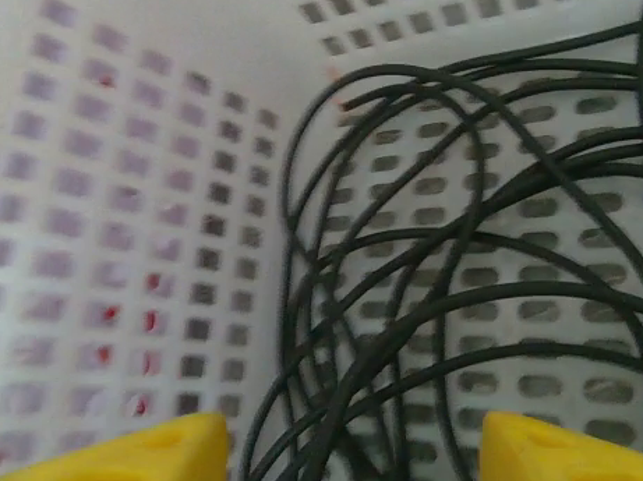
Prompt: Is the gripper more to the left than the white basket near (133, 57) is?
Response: no

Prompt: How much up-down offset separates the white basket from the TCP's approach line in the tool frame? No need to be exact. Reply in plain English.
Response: Relative to where the jaws point in the wrist view, the white basket is 51 mm up.

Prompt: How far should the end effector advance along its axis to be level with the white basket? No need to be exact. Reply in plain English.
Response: Along where the gripper points, the separation between its tips and the white basket is 84 mm.

